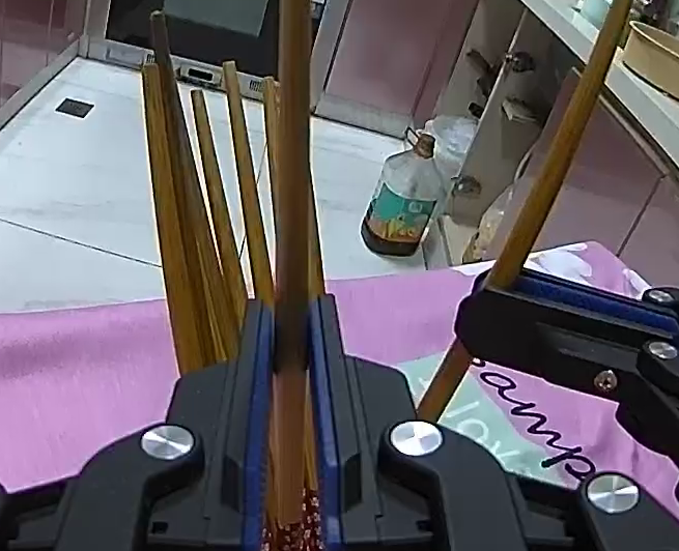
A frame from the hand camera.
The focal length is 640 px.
> Could you estimate how far the point at (88, 347) is from the camera?
12.1 inches
> Could you estimate how far the point at (72, 317) is from the camera?
12.4 inches
> Could you estimate how far the point at (109, 56) is from the camera?
84.6 inches
> Could you estimate how far the point at (368, 397) is from the camera?
3.8 inches
> Could you estimate how far the point at (399, 319) is from the camera?
15.7 inches
> Could you estimate how far the point at (249, 66) is from the camera?
85.9 inches
